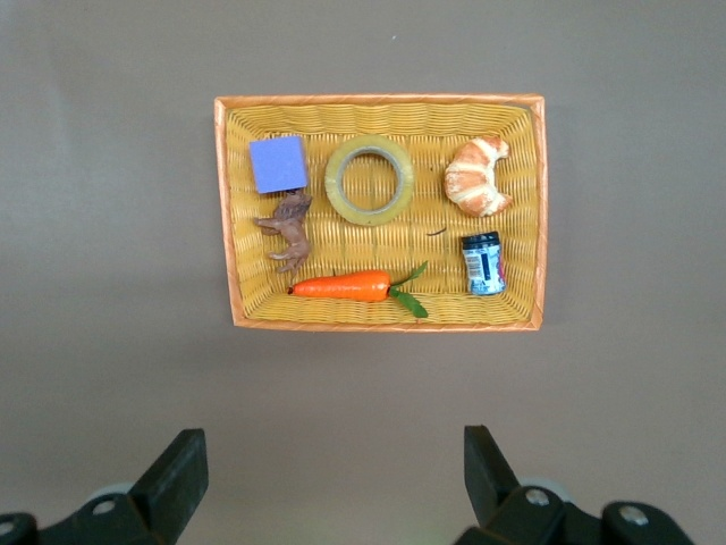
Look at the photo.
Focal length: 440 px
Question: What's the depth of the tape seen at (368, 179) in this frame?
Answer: Approximately 0.588 metres.

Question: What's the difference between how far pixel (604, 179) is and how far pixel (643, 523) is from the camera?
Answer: Approximately 0.487 metres.

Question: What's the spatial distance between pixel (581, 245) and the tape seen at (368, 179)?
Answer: Approximately 0.303 metres.

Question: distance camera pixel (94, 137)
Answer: Approximately 0.589 metres.

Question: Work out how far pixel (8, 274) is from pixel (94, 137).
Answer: Approximately 0.236 metres.

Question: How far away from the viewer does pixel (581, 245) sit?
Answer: Approximately 0.593 metres.

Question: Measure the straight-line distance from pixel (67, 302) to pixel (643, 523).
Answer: Approximately 0.723 metres.

